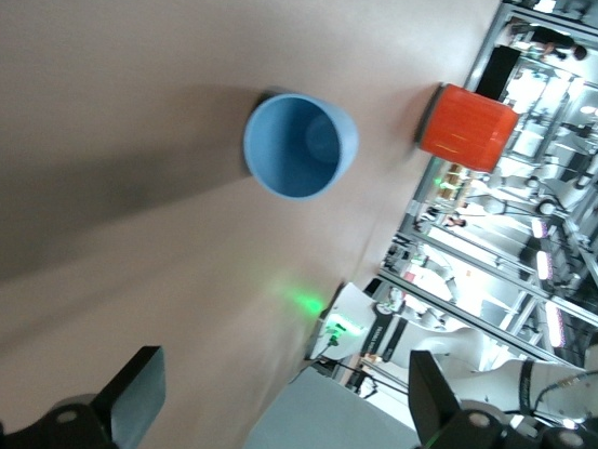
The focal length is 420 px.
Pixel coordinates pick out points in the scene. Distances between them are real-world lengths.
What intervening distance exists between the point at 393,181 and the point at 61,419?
98.7cm

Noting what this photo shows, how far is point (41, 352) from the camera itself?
0.229 meters

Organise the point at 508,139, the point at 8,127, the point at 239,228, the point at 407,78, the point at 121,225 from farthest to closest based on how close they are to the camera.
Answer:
1. the point at 508,139
2. the point at 407,78
3. the point at 239,228
4. the point at 121,225
5. the point at 8,127

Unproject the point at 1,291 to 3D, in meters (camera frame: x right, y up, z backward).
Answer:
(-0.132, -0.030, -0.190)

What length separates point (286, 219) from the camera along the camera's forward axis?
474 millimetres

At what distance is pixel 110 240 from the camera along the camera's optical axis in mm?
237

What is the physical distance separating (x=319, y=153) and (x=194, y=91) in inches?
6.89

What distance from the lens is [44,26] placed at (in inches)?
6.11

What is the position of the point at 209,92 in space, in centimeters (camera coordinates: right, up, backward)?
(-5.5, 8.0, -25.5)

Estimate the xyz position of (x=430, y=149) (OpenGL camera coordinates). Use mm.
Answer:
(339, 192, -1061)

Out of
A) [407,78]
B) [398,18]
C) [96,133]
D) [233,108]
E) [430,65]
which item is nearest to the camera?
[96,133]

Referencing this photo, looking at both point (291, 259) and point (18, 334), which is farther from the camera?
point (291, 259)

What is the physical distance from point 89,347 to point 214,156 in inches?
5.71

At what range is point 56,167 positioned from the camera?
186 millimetres

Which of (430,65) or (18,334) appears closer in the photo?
(18,334)

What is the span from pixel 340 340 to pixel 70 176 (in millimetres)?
919

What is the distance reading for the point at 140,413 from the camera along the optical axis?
0.435 ft

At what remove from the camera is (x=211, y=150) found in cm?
28.5

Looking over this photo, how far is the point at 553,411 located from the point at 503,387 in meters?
0.105

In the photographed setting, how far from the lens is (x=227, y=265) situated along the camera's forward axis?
390mm

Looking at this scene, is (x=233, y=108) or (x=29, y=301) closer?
(x=29, y=301)

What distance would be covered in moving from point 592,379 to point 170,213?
2.725 feet

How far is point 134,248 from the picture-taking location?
26.0 centimetres
